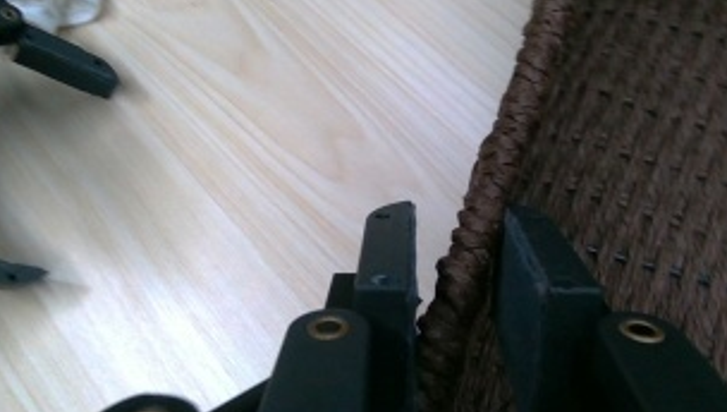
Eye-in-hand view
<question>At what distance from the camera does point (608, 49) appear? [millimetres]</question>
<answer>224 mm</answer>
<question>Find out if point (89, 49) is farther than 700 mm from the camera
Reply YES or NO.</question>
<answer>NO</answer>
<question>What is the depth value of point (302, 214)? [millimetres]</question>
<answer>233 mm</answer>
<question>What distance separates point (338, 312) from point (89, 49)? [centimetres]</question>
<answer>27.0 cm</answer>
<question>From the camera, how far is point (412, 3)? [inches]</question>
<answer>10.7 in</answer>
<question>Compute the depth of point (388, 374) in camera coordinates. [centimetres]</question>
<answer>7.8 cm</answer>
